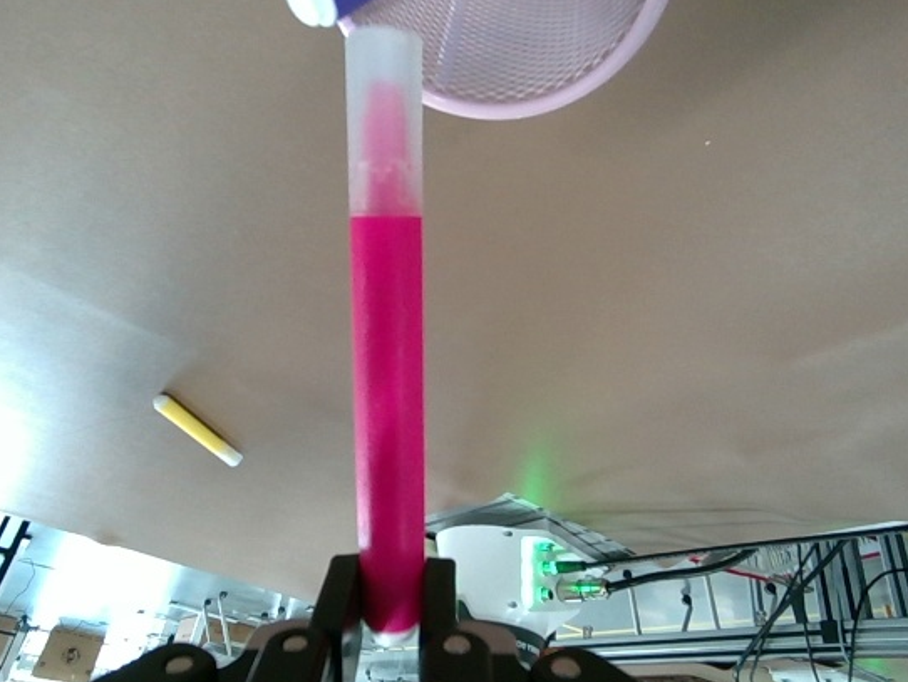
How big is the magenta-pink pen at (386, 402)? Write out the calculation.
Actual span ≈ 12.7 cm
Edge pixels: (383, 27), (388, 642)
Span in the image = √((388 − 383)² + (642 − 27)²) = 615 px
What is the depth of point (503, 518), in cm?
75.7
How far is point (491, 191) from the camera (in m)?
0.344
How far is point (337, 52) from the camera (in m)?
0.288
